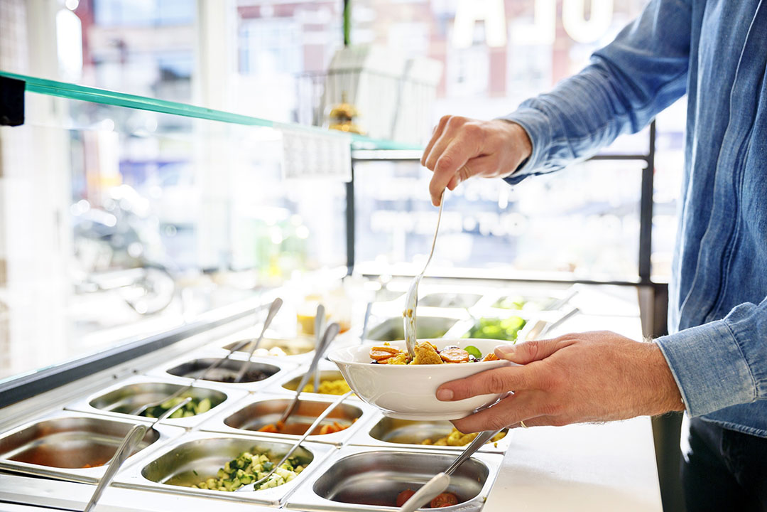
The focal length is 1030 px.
### Relative to the camera, is the shirt cuff at column 709, row 368 nearer than point column 13, row 399? Reply YES or NO.
YES

### 200 centimetres — is the metal spoon at column 414, row 293 closer than that to the camera? Reply YES or NO.
YES

### In this picture, how far from the camera is the white ceramic bowl at column 414, row 382? Roughly is fine.
86 centimetres or so.

### whats closer to the camera point column 523, row 364 or point column 79, row 382
Point column 523, row 364 is the nearer one.

### How far back from the lens is point column 559, row 387? Roughly is fine.
I'd estimate 84 centimetres.

